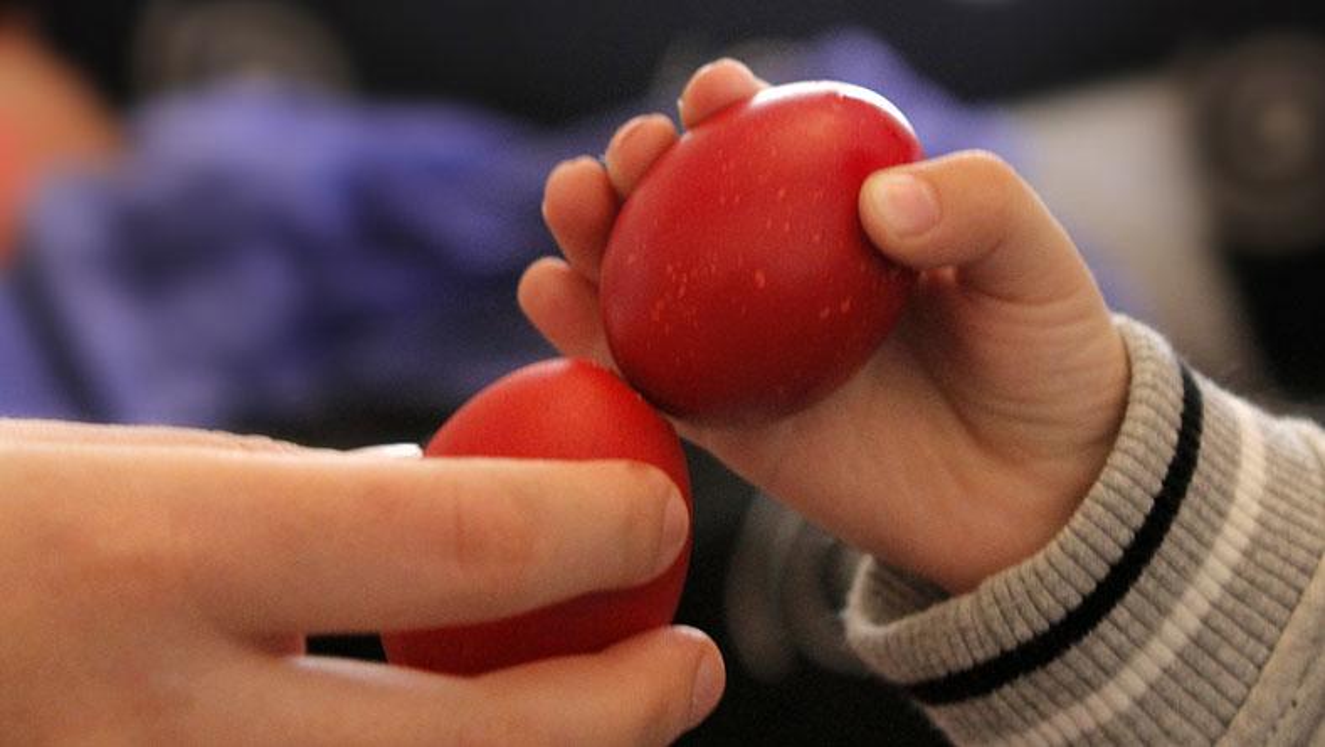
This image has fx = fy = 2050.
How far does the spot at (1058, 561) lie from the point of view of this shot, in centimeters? around 32.8 centimeters
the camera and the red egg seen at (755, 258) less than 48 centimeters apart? yes
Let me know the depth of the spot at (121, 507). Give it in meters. around 0.235 meters
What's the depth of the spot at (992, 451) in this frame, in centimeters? around 35.4 centimeters
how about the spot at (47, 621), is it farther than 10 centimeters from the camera yes
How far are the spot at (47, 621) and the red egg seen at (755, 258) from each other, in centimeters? around 11.3 centimeters
